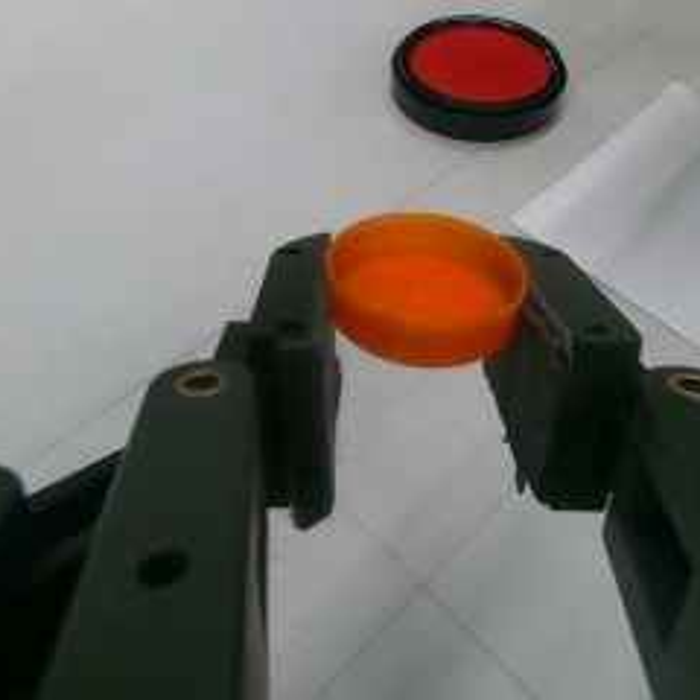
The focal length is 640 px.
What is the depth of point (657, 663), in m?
0.072
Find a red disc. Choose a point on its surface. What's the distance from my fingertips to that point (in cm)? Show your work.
Where the fingertips would meet: pixel (398, 322), depth ≈ 10.8 cm
Red disc: pixel (479, 65), depth ≈ 24.9 cm
Ahead = object depth - fingertip depth = 24.9 - 10.8 = 14.1 cm
Right of the fingertips ≈ 3.8 cm
Down from the fingertips ≈ -10.8 cm
Distance = sqrt(ahead^2 + right^2 + down^2) = sqrt(14.1^2 + 3.8^2 + (-10.8)^2) = 18.2 cm
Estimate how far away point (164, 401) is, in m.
0.075
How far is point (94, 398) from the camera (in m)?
0.174
